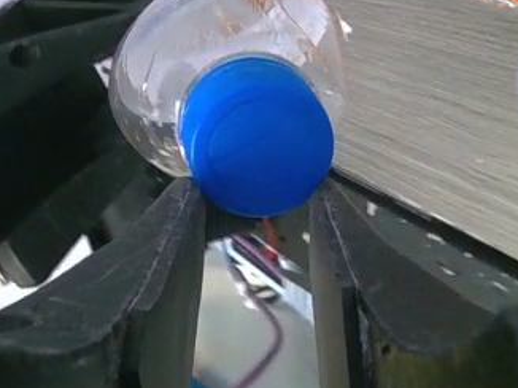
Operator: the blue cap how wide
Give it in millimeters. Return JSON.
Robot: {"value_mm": 29}
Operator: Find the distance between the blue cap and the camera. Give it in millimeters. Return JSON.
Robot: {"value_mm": 133}
